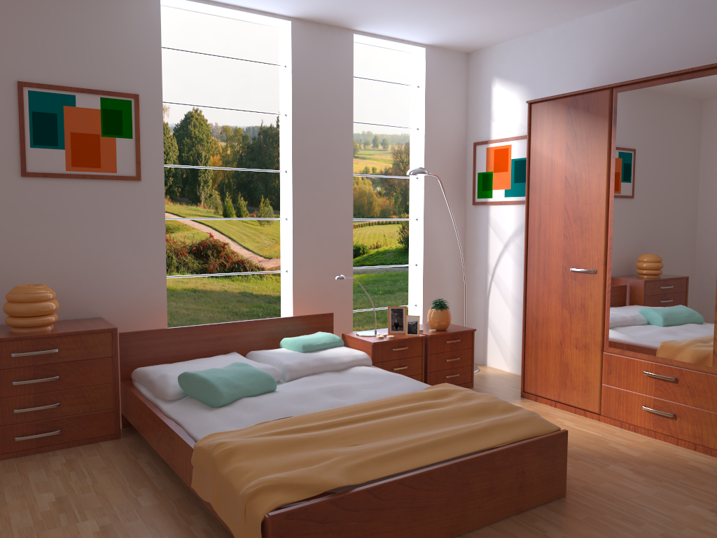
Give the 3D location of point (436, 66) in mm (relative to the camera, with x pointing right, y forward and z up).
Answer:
(629, 5000, 1632)

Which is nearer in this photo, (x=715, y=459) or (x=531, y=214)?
(x=715, y=459)

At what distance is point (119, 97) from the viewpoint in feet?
12.1

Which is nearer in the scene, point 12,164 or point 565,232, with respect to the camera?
point 12,164

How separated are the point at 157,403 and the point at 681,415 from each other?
275 cm

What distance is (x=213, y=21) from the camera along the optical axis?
239 inches

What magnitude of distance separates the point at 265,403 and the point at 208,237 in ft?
11.5

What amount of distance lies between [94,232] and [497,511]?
2.69m

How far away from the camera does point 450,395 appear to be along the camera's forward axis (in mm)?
3076

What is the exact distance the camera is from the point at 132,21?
3.70 metres

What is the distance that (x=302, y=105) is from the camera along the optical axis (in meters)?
4.36

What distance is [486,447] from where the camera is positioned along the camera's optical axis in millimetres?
2482

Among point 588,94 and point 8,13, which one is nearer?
point 8,13

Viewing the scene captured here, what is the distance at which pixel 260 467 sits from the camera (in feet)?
7.30

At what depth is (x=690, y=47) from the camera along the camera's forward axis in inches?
144

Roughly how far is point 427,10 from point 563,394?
265 centimetres

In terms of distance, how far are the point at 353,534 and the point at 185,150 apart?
4.72 m

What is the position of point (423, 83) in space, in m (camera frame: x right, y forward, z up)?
(0.52, 4.97, 1.49)

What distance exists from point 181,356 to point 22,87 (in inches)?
68.4

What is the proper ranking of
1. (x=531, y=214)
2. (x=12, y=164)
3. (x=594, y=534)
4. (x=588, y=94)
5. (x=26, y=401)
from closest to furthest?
(x=594, y=534)
(x=26, y=401)
(x=12, y=164)
(x=588, y=94)
(x=531, y=214)

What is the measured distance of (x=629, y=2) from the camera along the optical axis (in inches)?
156

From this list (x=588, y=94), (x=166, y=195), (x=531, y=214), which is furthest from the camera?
(x=166, y=195)

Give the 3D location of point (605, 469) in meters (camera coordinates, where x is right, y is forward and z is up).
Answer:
(1.20, 3.02, -0.98)
